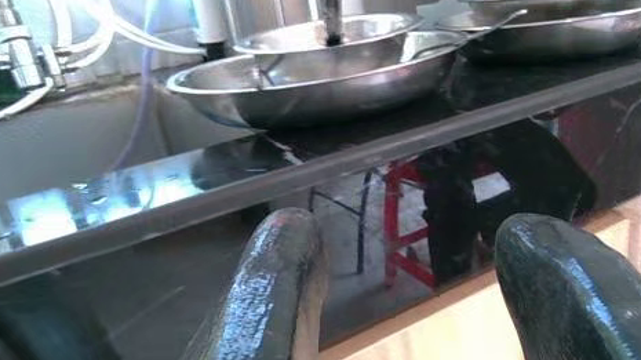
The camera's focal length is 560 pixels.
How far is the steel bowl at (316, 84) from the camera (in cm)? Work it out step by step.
True span ≈ 15.6 cm
Opposite edges: (190, 102), (451, 66)
Span in pixels = √((451 - 190)² + (102 - 66)²) = 263 px
Distance = focal length × true span / span in pixels = 560 × 15.6 / 263 = 33.2 cm
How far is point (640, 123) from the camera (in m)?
0.383
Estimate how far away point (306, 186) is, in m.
0.270
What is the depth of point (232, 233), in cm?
25.8
